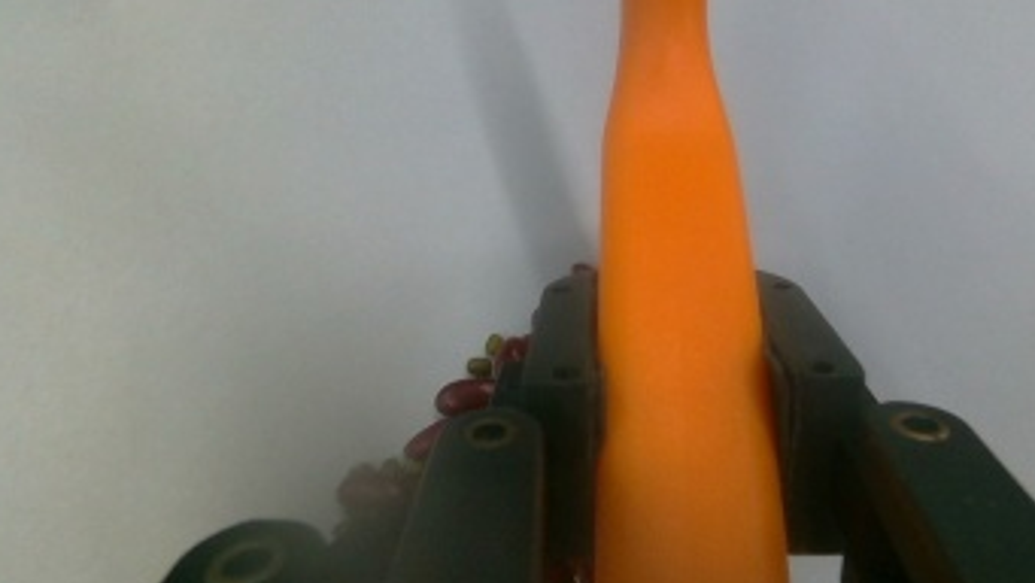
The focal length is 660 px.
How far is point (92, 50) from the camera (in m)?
0.190
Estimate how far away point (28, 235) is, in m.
0.161
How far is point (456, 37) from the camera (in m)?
0.202
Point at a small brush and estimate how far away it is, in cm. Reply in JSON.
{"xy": [672, 302], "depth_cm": 8.7}
